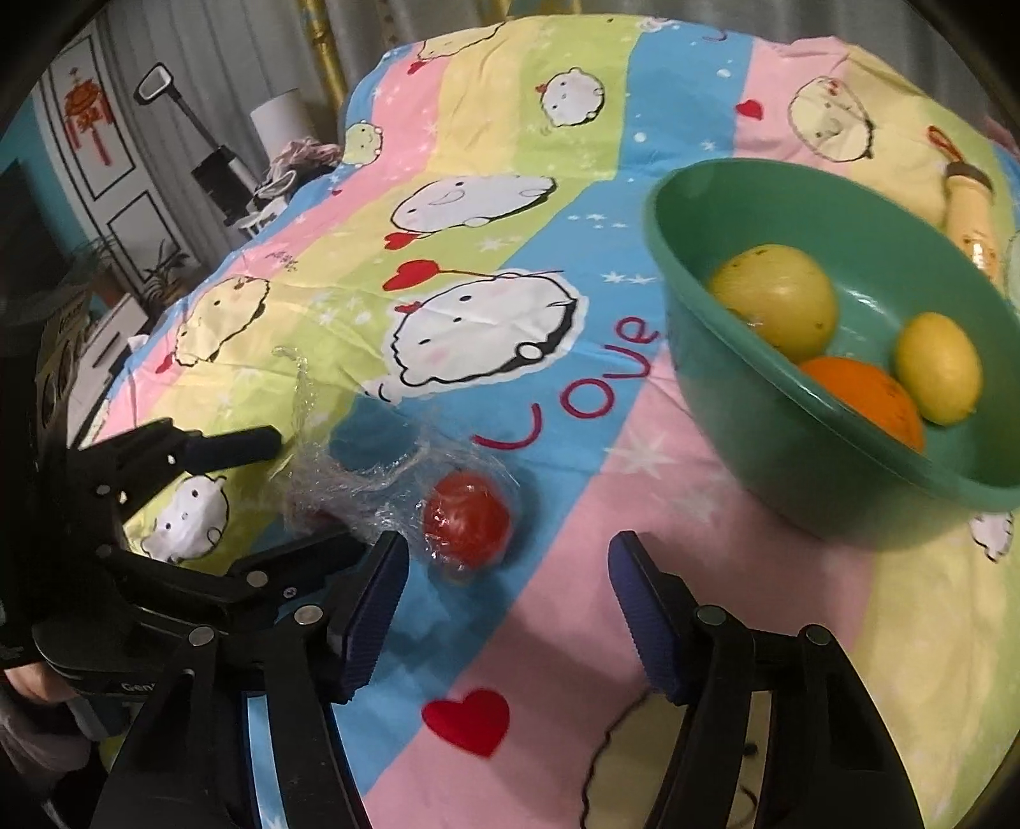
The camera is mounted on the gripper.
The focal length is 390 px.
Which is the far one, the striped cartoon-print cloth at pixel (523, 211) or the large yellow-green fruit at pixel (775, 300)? striped cartoon-print cloth
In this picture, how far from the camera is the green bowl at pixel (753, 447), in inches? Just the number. 4.0
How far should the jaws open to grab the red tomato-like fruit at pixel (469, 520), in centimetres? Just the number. 2.7
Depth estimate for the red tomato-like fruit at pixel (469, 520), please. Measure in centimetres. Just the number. 11.8
